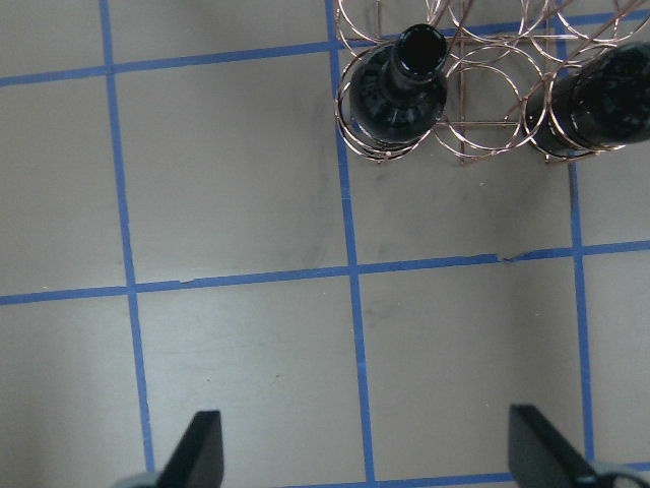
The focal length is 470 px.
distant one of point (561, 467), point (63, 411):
Point (63, 411).
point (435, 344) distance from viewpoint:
50.6 cm.
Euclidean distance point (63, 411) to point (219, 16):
46.8 cm.
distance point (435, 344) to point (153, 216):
33.5 cm.
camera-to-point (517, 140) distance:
49.4 cm.
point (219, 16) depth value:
49.8 cm.
